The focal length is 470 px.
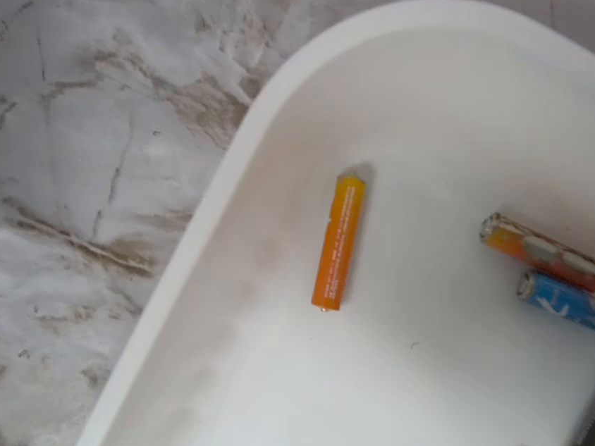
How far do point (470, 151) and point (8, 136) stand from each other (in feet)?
0.541

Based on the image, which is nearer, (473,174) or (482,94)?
(482,94)

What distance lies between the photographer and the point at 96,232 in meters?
0.179

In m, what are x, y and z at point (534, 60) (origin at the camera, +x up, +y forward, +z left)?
(0.035, 0.114, -0.056)

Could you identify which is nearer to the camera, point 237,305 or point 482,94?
point 482,94

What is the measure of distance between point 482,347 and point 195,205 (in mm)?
113

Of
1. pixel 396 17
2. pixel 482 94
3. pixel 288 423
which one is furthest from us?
pixel 288 423

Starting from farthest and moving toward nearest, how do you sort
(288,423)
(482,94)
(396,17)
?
(288,423), (482,94), (396,17)

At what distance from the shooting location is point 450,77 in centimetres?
13.2

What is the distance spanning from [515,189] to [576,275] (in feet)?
0.114

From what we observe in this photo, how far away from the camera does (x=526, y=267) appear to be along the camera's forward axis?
0.162 meters

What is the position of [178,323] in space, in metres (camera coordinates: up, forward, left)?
(-0.023, 0.113, 0.028)

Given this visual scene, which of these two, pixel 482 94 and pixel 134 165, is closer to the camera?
pixel 482 94

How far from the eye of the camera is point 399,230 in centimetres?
16.7

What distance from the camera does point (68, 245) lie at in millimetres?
179

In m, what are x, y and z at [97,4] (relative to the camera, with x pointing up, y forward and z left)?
(0.070, 0.186, 0.069)

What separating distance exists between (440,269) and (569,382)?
6.0 centimetres

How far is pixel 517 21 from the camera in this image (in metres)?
0.110

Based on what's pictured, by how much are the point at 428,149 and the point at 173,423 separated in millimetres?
130

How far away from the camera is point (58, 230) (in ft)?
0.591

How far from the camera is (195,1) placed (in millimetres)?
183

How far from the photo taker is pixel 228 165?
4.36 inches

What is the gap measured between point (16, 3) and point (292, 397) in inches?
6.42
